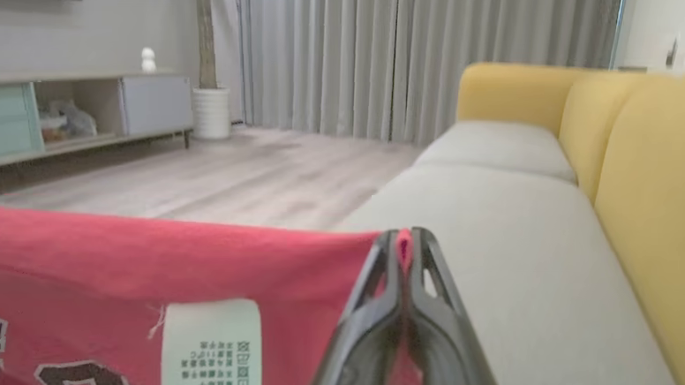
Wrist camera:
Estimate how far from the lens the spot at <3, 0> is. 2.21 m.
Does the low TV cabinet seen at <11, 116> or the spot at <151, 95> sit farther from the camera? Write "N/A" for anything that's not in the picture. The spot at <151, 95>.
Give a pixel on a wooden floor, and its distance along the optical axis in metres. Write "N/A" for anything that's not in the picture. <231, 174>, 2.43 m
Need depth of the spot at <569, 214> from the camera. 0.89 m.
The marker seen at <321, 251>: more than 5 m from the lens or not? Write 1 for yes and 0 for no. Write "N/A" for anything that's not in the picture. N/A
